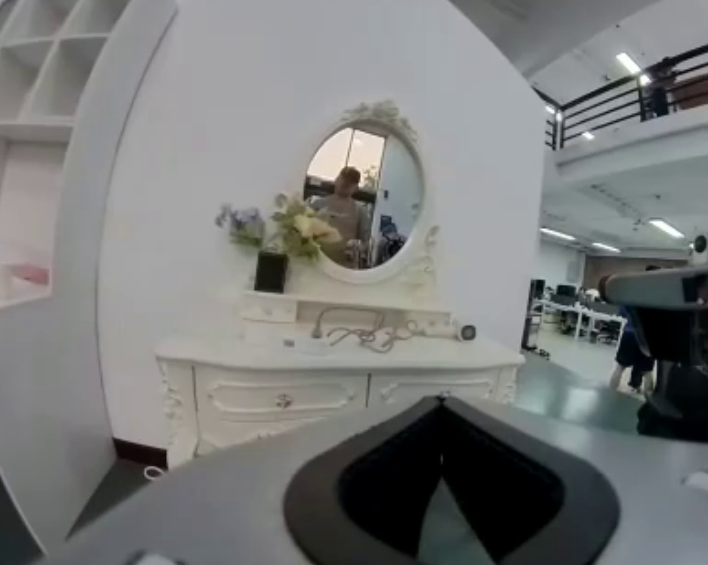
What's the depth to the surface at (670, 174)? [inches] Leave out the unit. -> 71.8
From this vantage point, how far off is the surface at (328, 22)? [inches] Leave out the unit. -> 36.5
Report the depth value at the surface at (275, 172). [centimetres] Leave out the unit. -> 97.2
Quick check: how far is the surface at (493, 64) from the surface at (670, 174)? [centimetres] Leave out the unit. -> 331.1
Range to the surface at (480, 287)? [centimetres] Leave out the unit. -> 119.5
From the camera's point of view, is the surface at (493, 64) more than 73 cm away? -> Yes
